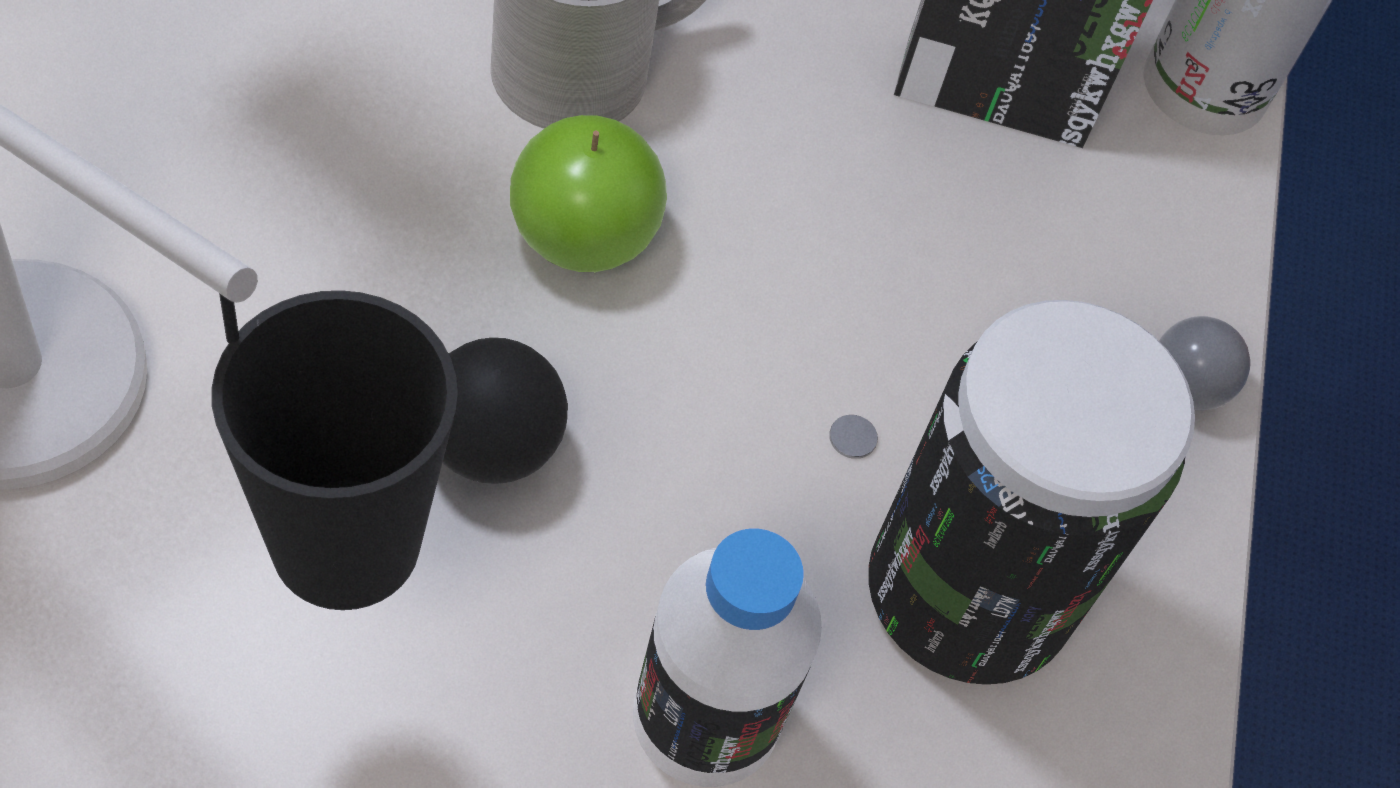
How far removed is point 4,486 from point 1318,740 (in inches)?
52.26

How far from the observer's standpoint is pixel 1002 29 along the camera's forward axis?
833 mm

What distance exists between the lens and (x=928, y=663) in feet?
2.38

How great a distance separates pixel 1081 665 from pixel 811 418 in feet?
0.48

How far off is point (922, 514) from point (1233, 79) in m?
0.31

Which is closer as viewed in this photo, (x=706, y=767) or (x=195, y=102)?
(x=706, y=767)

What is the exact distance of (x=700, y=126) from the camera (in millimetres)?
861

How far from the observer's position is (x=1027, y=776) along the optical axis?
718 mm

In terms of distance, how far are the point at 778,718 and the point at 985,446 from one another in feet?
0.41

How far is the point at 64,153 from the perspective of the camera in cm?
54.4

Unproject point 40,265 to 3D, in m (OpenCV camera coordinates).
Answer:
(-0.264, -0.051, 0.763)

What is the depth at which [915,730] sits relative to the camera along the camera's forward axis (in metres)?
0.72

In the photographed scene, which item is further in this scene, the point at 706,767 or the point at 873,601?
the point at 873,601

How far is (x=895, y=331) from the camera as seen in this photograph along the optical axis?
0.82 meters

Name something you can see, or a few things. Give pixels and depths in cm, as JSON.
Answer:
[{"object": "bottle", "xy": [726, 659], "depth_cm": 62.0}, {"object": "coin", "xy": [853, 436], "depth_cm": 78.4}]

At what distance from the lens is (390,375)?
0.57 meters

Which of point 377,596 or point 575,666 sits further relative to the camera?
point 575,666

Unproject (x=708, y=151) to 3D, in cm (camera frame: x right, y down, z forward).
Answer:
(0.4, -10.9, 85.4)
